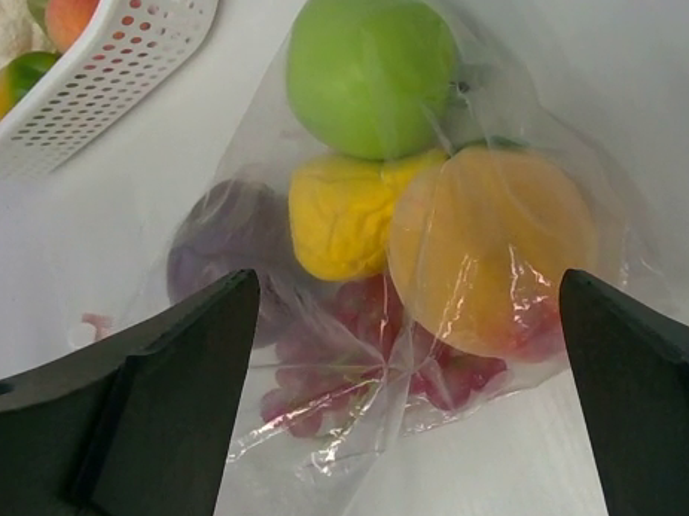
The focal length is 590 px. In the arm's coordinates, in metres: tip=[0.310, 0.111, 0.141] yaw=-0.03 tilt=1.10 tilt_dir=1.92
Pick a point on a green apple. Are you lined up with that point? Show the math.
Green apple: pixel (369, 67)
Going straight down, the gripper lands at: (500, 281)
Offset right in the image ≈ -0.055 m
Offset up in the image ≈ 0.083 m
Image right, in the arm's axes = (cos(yaw), sin(yaw)) = (cos(-0.03), sin(-0.03)) = (1.000, -0.030)
Image up, in the arm's axes = (-sin(yaw), cos(yaw)) = (0.030, 1.000)
Move = offset right × image right + offset up × image up = -0.055 × (1.000, -0.030) + 0.083 × (0.030, 1.000) = (-0.053, 0.085) m
Target = tip + move = (0.310, 0.111) + (-0.053, 0.085) = (0.257, 0.196) m
Length of the move = √((-0.053)² + 0.085²) = 0.100 m
Lined up (within 0.02 m)? 0.100 ≥ 0.02, so no
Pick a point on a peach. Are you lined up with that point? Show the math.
Peach: pixel (72, 5)
Going straight down, the gripper lands at: (500, 281)
Offset right in the image ≈ -0.313 m
Offset up in the image ≈ 0.182 m
Image right, in the arm's axes = (cos(yaw), sin(yaw)) = (cos(-0.03), sin(-0.03)) = (1.000, -0.030)
Image up, in the arm's axes = (-sin(yaw), cos(yaw)) = (0.030, 1.000)
Move = offset right × image right + offset up × image up = -0.313 × (1.000, -0.030) + 0.182 × (0.030, 1.000) = (-0.308, 0.191) m
Target = tip + move = (0.310, 0.111) + (-0.308, 0.191) = (0.002, 0.302) m
Length of the move = √((-0.308)² + 0.191²) = 0.362 m
Lined up (within 0.02 m)? 0.362 ≥ 0.02, so no
